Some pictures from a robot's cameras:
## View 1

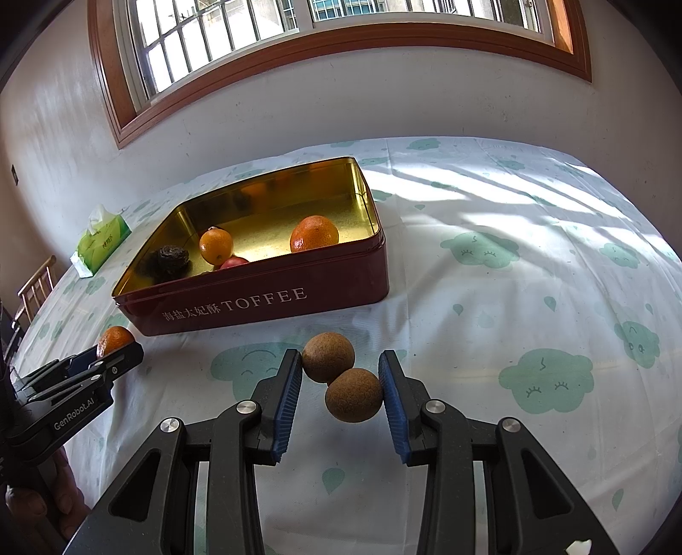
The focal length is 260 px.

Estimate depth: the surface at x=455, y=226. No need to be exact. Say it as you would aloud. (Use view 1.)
Twenty-two centimetres
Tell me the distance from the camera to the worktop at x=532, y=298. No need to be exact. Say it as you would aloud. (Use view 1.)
Fifteen centimetres
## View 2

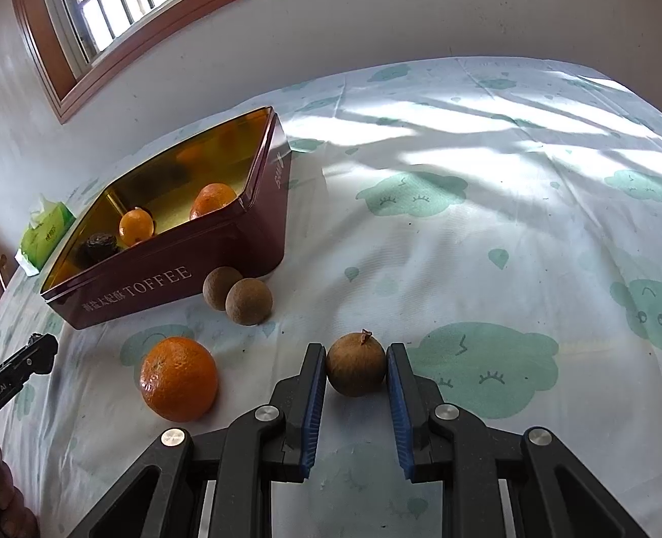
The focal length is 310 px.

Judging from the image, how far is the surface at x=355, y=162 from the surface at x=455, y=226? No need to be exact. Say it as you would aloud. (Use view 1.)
Twelve centimetres
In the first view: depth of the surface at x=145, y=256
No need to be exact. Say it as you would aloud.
Twenty-two centimetres
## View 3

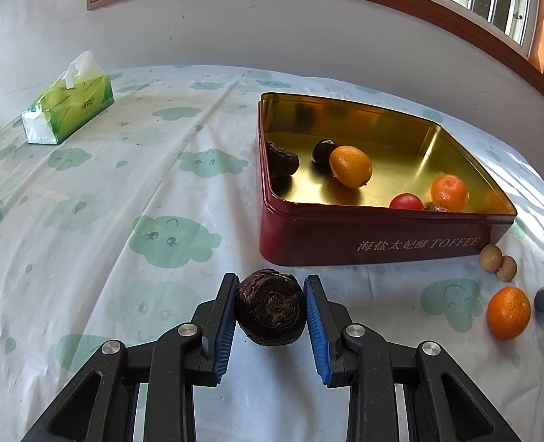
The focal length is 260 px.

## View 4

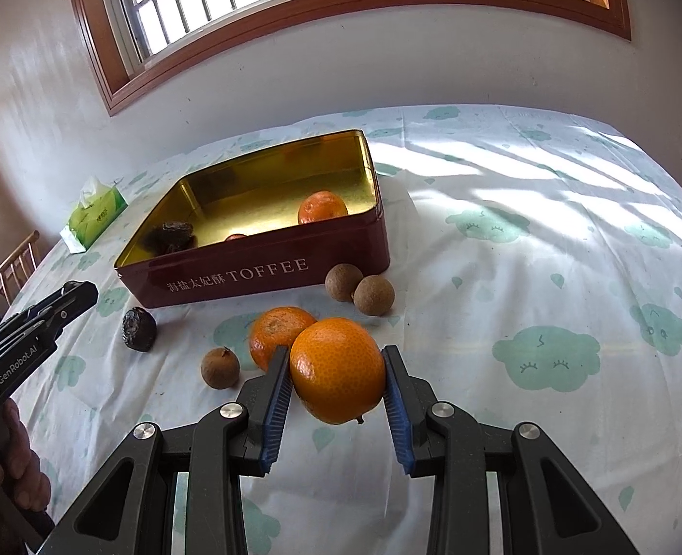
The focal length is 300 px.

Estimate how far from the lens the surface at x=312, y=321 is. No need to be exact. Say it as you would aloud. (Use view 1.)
Seventeen centimetres
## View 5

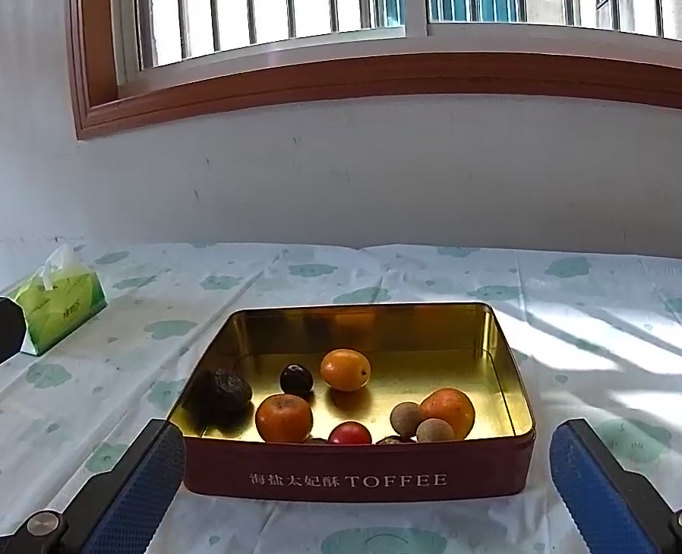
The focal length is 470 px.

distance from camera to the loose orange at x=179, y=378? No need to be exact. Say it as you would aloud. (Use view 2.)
Twelve centimetres
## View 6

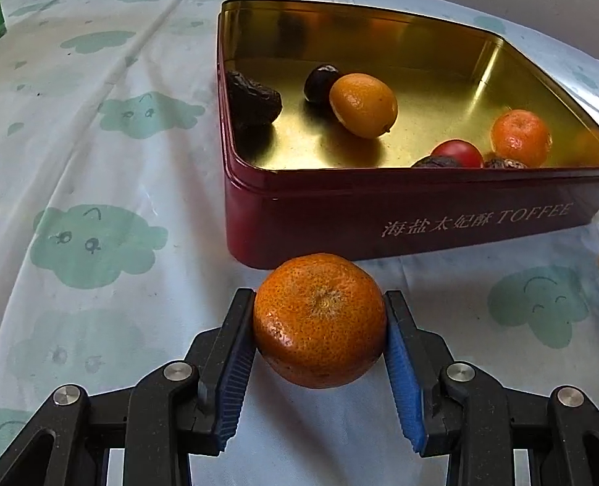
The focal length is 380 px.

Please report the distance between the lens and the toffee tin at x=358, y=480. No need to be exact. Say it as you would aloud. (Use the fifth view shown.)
Twenty-six centimetres
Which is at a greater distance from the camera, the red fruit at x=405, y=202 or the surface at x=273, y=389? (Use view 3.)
The red fruit at x=405, y=202
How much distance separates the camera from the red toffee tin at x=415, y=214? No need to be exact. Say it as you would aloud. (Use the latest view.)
Fourteen centimetres
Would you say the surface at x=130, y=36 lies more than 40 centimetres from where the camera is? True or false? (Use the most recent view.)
False
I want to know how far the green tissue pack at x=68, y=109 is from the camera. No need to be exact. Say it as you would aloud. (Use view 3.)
Twenty-three centimetres
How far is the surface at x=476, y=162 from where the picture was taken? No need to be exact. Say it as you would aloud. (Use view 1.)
Thirty-three centimetres
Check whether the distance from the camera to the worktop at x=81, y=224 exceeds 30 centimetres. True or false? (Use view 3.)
False
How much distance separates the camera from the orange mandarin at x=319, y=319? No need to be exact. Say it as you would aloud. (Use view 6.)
Ten centimetres
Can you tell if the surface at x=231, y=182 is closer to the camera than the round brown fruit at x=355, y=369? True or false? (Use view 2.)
False
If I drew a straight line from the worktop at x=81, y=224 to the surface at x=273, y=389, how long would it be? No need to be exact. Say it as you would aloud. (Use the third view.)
Eighteen centimetres
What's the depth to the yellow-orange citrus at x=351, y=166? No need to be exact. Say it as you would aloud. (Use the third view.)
Twenty centimetres
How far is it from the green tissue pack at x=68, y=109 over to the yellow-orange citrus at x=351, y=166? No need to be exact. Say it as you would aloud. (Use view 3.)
Thirty-five centimetres
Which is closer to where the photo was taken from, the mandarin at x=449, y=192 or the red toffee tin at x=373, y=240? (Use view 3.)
The red toffee tin
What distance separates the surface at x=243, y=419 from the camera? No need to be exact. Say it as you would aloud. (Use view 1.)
Seven centimetres
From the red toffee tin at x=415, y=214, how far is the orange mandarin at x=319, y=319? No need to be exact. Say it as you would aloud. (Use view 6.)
Seven centimetres
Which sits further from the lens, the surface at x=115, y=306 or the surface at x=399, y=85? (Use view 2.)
The surface at x=399, y=85
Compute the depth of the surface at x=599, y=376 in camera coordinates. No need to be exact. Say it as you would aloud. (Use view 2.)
Nine centimetres
